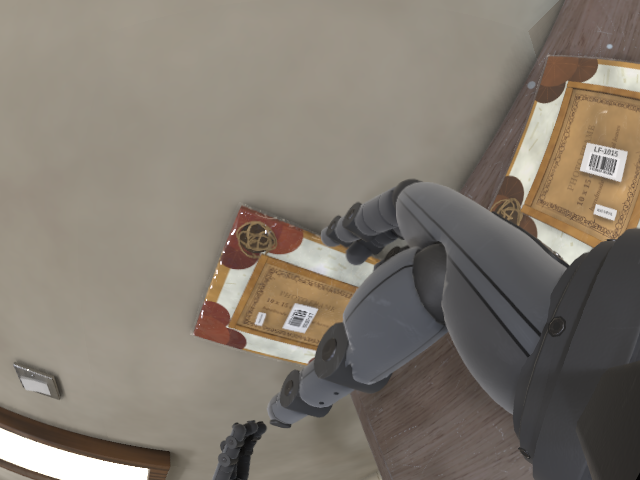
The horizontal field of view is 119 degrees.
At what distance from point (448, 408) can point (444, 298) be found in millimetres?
274

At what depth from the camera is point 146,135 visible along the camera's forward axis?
0.227 metres

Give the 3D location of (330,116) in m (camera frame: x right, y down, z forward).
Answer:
(0.009, -0.111, 0.262)

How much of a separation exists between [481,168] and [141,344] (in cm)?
49.2

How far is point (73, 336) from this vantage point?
1.053ft

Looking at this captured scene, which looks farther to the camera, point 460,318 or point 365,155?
point 365,155

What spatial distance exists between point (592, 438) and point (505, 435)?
0.283 m

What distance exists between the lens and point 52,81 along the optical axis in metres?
0.169

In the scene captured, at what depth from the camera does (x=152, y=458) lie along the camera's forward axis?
1.770 ft

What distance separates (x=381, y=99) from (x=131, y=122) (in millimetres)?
225

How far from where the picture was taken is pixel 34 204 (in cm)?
21.9

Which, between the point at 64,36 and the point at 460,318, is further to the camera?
the point at 64,36

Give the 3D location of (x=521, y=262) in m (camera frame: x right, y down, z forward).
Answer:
(0.046, 0.005, 0.060)

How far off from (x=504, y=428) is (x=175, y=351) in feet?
1.339

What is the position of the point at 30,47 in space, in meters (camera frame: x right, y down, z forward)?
(-0.251, -0.167, 0.143)

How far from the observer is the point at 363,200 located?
1.053 ft

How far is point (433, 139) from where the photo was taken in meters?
0.300

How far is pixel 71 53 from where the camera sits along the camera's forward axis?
16.4cm

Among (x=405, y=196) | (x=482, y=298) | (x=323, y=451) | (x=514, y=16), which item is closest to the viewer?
(x=482, y=298)

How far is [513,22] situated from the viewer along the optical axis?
0.773ft

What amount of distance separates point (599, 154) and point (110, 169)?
0.437m

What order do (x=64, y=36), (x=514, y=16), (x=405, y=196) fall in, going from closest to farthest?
(x=405, y=196), (x=64, y=36), (x=514, y=16)

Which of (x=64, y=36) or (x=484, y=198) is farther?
(x=484, y=198)
